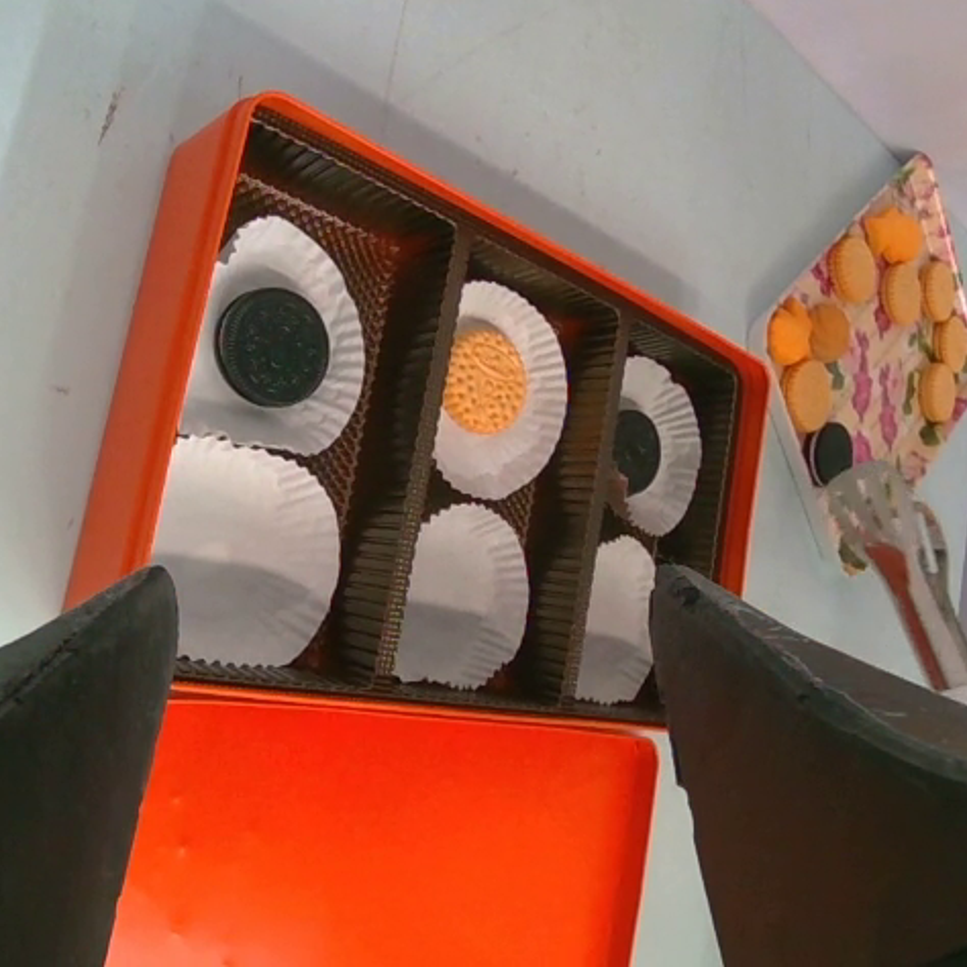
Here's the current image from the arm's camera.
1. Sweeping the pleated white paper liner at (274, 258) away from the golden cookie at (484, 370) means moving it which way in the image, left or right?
Left.
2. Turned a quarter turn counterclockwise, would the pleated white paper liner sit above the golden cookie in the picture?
No.
